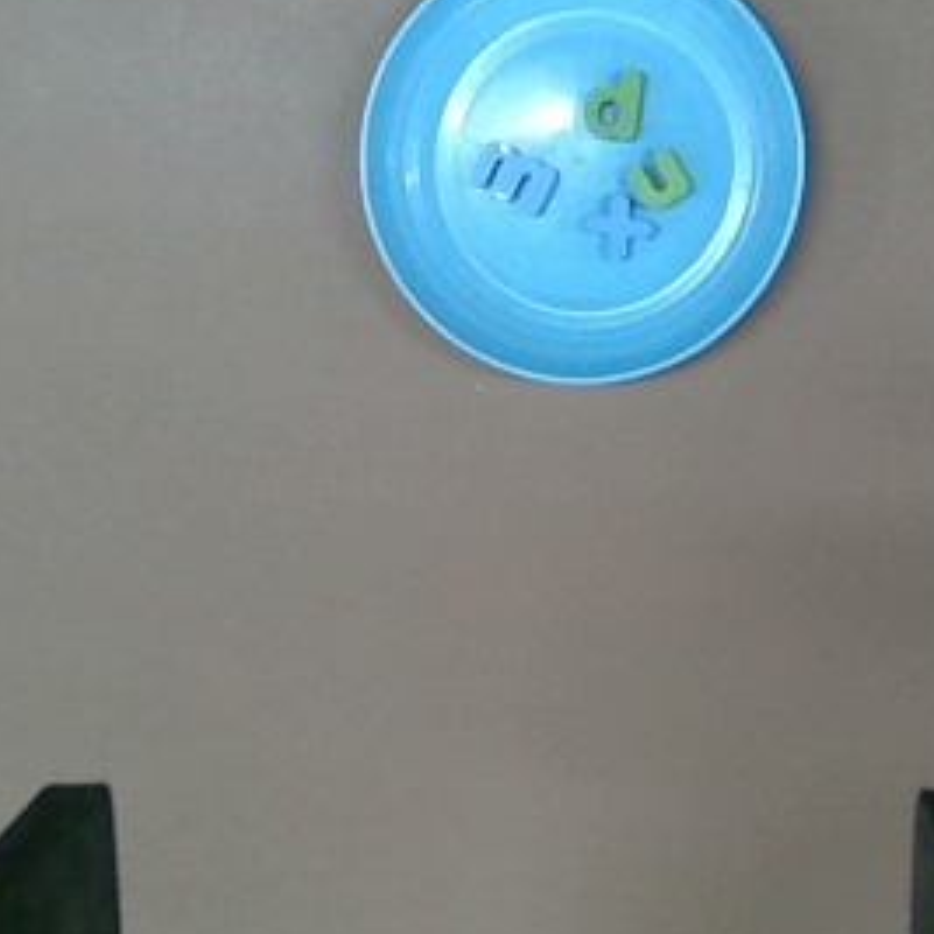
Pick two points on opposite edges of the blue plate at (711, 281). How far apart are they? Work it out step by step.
Physical size ≈ 20.1 cm
Edge pixels: (358, 159), (806, 159)
Size in pixels = 806 - 358 = 448 px
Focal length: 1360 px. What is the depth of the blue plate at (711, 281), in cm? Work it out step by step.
Distance from the camera = focal length × physical size / size in pixels = 1360 × 20.1 / 448 = 61.0 cm
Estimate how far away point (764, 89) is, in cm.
60.2
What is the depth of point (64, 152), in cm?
64.1
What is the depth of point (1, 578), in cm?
66.8
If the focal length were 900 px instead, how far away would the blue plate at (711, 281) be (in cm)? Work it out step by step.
Distance from the camera = focal length × physical size / size in pixels = 900 × 20.1 / 448 = 40.4 cm
